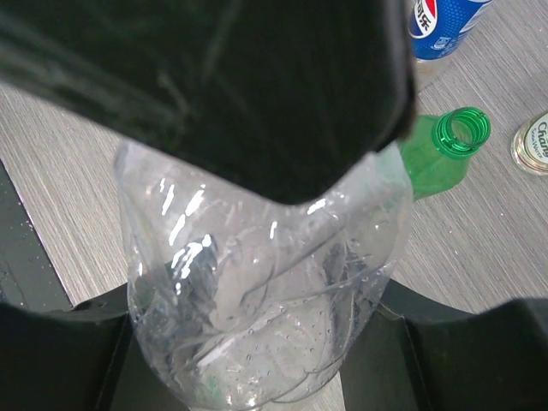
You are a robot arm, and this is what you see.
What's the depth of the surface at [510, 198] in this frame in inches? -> 13.7
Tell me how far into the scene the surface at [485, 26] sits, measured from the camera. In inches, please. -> 14.7
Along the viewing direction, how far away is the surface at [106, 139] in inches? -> 14.4
